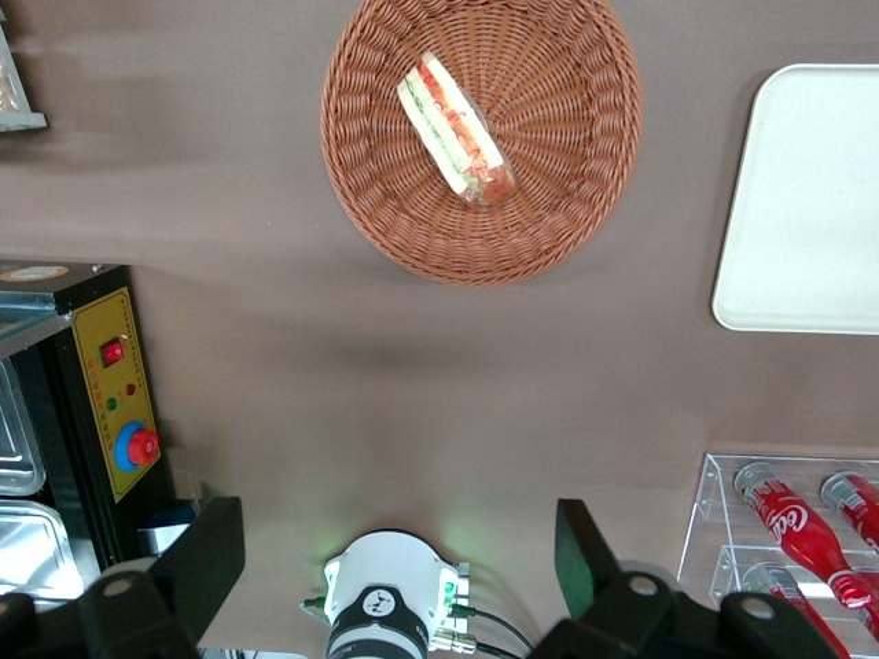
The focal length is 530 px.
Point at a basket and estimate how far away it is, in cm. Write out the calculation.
Position in the image: (547, 69)
Opposite edges: (323, 142), (637, 142)
Size in the image = 637 - 323 = 314 px
Real size ≈ 29.0 cm
Distance from the camera = focal length · real size / size in the image = 530 · 29.0 / 314 = 48.9 cm
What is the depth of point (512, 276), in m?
0.537
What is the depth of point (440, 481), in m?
0.700
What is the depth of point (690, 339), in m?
0.607
